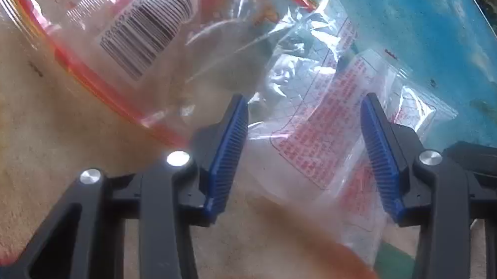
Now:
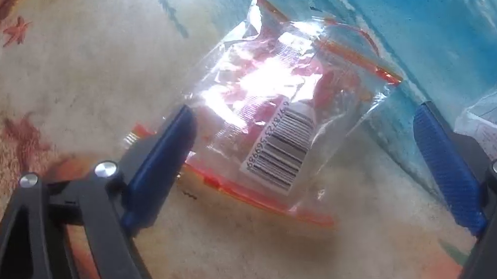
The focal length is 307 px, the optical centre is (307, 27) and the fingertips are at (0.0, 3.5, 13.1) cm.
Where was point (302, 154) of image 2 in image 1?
[166, 38]
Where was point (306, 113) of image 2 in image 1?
out of view
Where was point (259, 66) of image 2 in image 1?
out of view
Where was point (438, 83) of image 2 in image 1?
[367, 31]
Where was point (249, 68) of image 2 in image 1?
out of view
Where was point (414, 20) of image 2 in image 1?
out of view
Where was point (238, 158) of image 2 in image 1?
[95, 31]
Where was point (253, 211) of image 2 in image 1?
[104, 113]
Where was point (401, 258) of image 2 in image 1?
[281, 226]
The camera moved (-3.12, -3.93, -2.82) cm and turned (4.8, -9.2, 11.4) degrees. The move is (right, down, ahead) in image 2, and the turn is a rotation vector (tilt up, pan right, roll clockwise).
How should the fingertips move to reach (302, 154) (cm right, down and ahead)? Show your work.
Match in image 1: (166, 38)
Lens distortion: too large to triangulate
Depth by eye ~ 14.0 cm
Right of the camera ~ -0.2 cm
Down from the camera ~ 6.2 cm
From the fingertips = (right, down, depth) - fingertips = (-0.2, 6.2, 14.0) - (0.0, 3.5, 13.1) = (-0.2, 2.7, 0.9) cm
Is that point where the fingertips would close? no
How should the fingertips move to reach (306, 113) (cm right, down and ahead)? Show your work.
Match in image 1: out of view, so can't triangulate
Depth by eye ~ 15.2 cm
Right of the camera ~ 0.0 cm
Down from the camera ~ 4.4 cm
From the fingertips = (right, down, depth) - fingertips = (0.0, 4.4, 15.2) - (0.0, 3.5, 13.1) = (0.0, 0.9, 2.1) cm
Is that point where the fingertips would close? no
